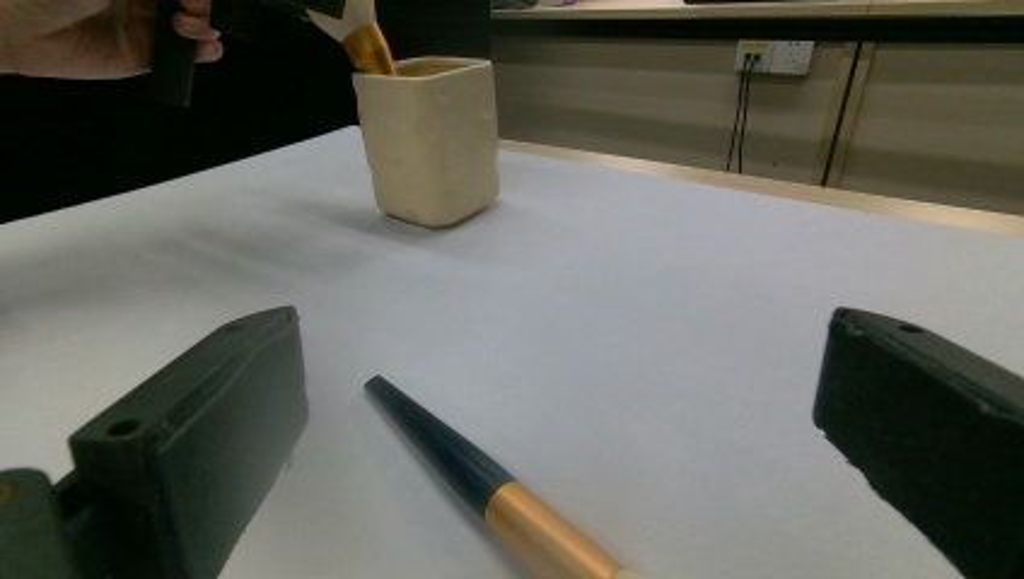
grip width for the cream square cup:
9.6 cm
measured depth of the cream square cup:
34.4 cm
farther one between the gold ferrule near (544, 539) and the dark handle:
The dark handle
